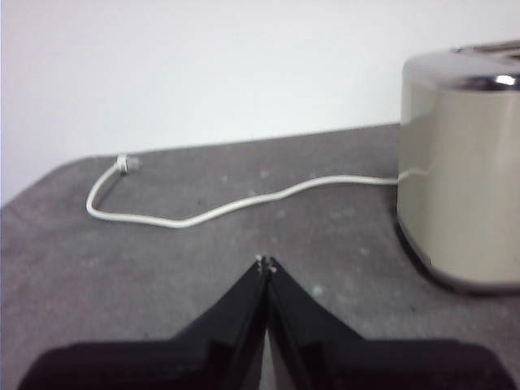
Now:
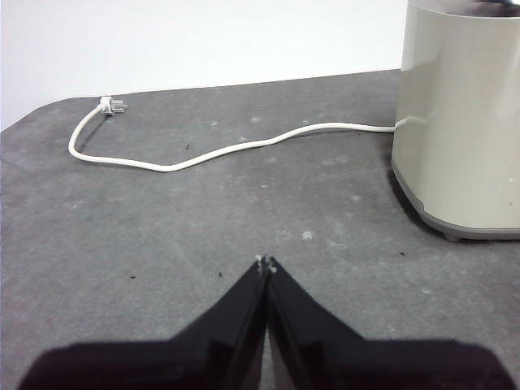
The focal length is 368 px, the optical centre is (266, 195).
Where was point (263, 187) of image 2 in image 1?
[273, 241]
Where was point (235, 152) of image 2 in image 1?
[245, 207]
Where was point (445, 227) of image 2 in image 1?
[453, 281]
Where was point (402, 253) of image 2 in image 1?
[413, 309]
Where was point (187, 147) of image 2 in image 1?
[199, 202]
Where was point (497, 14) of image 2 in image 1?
[483, 88]
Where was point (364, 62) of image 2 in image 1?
[366, 117]
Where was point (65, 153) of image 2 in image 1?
[83, 212]
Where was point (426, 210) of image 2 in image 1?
[433, 262]
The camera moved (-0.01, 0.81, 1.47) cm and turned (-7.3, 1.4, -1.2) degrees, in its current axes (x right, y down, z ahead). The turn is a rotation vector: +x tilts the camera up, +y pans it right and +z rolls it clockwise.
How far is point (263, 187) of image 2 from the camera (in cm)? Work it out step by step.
Same point in image 1: (273, 241)
Lens distortion: small
With the camera's turn undone = (273, 241) rotated by (7.3, -1.4, 1.2) degrees = (264, 194)
Parallax in y = 194 − 187 = 7 px, too small to triangulate
Depth ≈ 40.4 cm
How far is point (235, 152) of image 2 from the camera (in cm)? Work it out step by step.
Same point in image 1: (245, 207)
Lens distortion: small
With the camera's turn undone = (245, 207) rotated by (7.3, -1.4, 1.2) degrees = (236, 159)
Parallax in y = 159 − 152 = 7 px, too small to triangulate
Depth ≈ 48.5 cm
